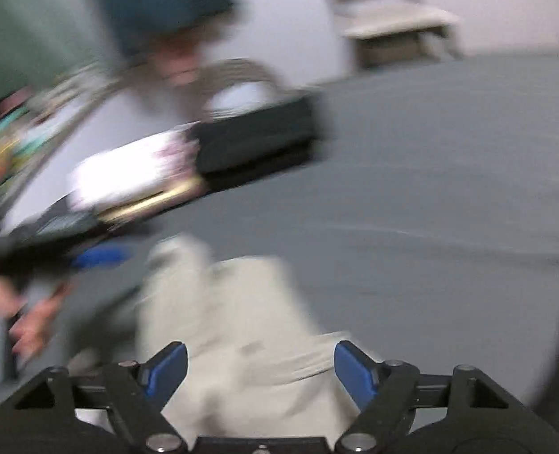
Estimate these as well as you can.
What's the depth of the surface at (307, 175) in this frame?
1: 81.2 centimeters
2: 156.8 centimeters
3: 42.0 centimeters
4: 302.8 centimeters
Answer:
3
How far is the surface at (290, 296) from where the picture was taken?
1: 17.2 centimeters
2: 5.6 centimeters
3: 9.8 centimeters
4: 30.2 centimeters
Answer:
4
is the camera less than 50 centimeters away from the surface at (526, 173)
1: Yes
2: No
Answer:
1
What is the Euclidean distance between the surface at (231, 60) and the surface at (297, 13)?
1: 43.6 centimeters
2: 5.5 centimeters
3: 21.8 centimeters
4: 10.9 centimeters
Answer:
1
